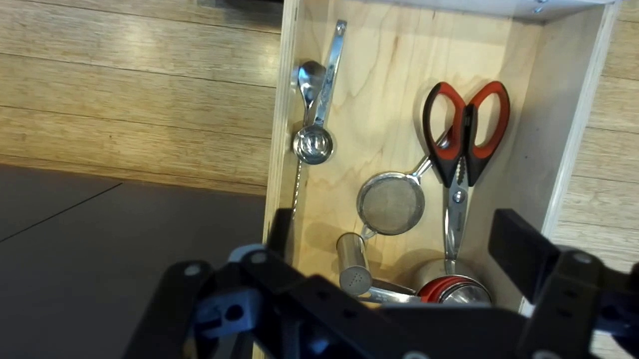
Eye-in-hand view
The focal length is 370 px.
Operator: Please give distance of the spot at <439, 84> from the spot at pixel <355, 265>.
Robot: approx. 7.8 in
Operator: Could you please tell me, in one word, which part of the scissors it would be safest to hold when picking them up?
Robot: Handles
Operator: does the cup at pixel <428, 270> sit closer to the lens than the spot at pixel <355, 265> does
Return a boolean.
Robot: false
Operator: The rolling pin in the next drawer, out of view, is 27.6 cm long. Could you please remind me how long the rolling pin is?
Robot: The rolling pin is 27.6 cm long.
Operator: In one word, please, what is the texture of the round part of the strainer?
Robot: Mesh
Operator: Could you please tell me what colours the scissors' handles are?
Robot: Red and black
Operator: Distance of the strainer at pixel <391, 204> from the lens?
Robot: approx. 16.3 in
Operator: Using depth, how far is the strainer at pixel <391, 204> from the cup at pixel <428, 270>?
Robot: approx. 3.4 in
